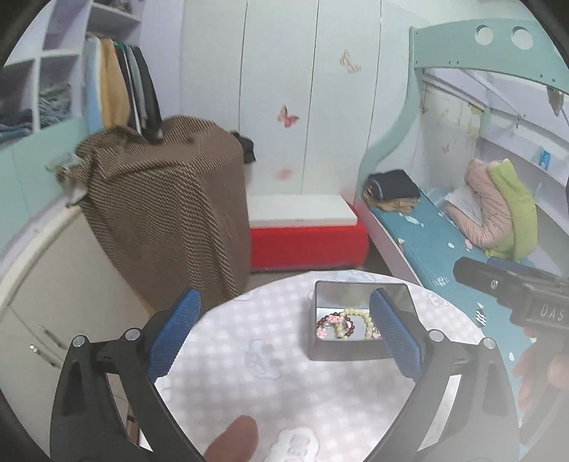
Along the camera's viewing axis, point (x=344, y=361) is 10.0 inches out.
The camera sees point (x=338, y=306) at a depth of 12.8 inches.
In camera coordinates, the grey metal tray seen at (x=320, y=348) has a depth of 9.1 inches.
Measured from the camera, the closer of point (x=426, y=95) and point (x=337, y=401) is point (x=337, y=401).
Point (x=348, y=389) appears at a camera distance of 8.6 inches.
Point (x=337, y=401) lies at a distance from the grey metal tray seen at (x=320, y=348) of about 3.2 inches.
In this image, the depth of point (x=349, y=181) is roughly 54.6 inches.
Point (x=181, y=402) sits 7.3 inches from the camera.
